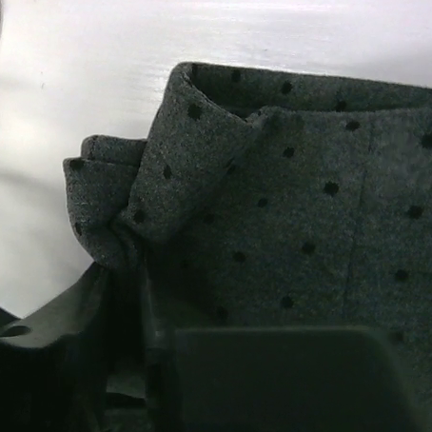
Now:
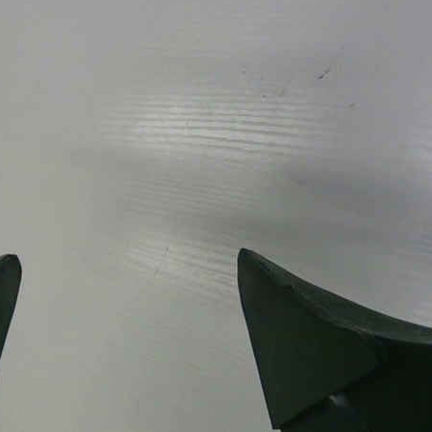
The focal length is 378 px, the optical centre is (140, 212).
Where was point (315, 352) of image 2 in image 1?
on the gripper
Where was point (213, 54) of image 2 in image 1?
out of view
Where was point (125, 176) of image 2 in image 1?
out of view
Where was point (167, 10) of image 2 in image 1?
out of view
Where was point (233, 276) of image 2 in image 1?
out of view
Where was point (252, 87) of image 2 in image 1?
out of view
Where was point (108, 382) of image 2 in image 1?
out of view
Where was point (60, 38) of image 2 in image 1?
out of view
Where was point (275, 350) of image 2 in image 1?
on the gripper
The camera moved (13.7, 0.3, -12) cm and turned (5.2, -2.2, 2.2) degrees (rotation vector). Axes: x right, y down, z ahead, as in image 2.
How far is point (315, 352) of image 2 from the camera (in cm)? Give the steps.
Same point in image 1: it moves with the camera, so can't triangulate
Estimated depth ≈ 8.4 cm
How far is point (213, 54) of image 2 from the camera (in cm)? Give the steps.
Same point in image 1: out of view, so can't triangulate
Estimated depth ≈ 19.4 cm
